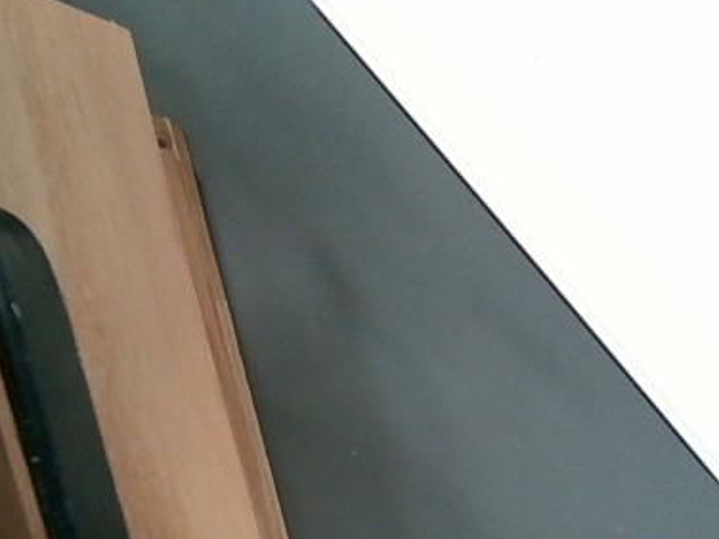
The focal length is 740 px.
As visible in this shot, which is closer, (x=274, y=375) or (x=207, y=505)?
(x=207, y=505)

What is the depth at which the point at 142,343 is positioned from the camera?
0.700 feet

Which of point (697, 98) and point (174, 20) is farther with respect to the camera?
point (174, 20)

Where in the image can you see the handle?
[62, 461]

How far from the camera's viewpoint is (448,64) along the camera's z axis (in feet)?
1.222

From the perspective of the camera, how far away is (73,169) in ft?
0.688

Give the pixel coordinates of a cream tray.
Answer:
[653,136]

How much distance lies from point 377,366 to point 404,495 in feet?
0.246

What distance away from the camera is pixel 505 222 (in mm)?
367

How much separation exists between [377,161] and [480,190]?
0.188ft

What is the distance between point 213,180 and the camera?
0.425m

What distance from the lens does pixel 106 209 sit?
0.217 m

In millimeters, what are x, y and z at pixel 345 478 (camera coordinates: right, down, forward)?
(-8, 120, 412)

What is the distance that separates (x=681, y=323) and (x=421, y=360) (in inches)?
5.13

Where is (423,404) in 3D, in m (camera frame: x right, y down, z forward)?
(0.035, 0.073, 0.393)

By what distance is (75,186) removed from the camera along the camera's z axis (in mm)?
208

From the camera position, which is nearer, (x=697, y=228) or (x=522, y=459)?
(x=697, y=228)

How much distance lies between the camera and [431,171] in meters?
0.382

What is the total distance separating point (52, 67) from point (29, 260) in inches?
4.30
